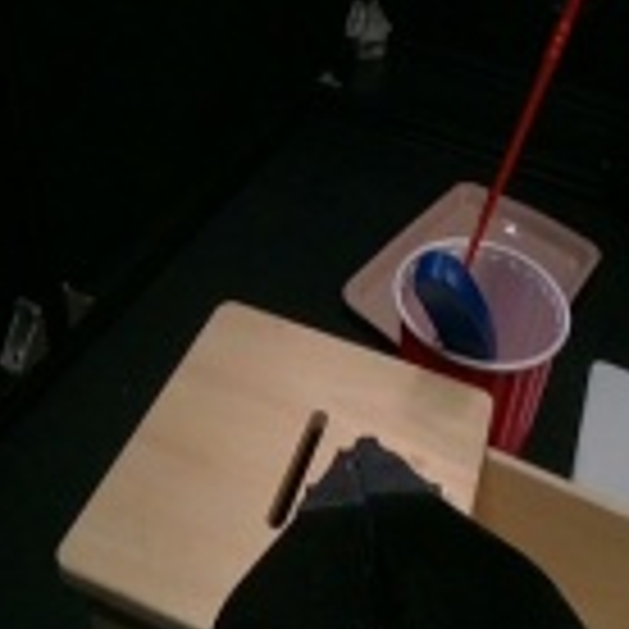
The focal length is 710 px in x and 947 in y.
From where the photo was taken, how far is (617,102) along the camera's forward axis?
900mm

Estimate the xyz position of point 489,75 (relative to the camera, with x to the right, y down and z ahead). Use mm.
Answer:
(231, -235, 930)

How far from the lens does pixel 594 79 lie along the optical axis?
914 millimetres

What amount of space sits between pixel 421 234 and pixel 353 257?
0.07m

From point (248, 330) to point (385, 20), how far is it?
699mm

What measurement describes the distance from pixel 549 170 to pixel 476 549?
715 mm

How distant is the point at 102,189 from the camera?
566 millimetres

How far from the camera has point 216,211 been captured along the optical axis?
66.4 cm

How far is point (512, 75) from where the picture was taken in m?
0.94

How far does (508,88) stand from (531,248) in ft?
0.99

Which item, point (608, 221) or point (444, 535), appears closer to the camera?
point (444, 535)

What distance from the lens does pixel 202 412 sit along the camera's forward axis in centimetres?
32.1

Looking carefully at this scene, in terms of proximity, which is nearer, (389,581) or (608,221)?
(389,581)

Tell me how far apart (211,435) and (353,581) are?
8.92 inches

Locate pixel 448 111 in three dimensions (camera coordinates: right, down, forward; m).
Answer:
(0.161, -0.181, 0.847)

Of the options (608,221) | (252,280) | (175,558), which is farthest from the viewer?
(608,221)

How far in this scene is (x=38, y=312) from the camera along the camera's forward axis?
0.50 m

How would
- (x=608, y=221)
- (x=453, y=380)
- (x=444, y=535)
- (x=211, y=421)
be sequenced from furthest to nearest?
1. (x=608, y=221)
2. (x=453, y=380)
3. (x=211, y=421)
4. (x=444, y=535)

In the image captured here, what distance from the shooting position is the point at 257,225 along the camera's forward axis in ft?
2.14

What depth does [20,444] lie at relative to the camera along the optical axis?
46.2 cm

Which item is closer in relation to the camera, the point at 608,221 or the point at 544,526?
the point at 544,526

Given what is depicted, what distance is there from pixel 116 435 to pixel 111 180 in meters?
0.18

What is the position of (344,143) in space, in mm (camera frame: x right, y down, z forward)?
(33, -138, 772)
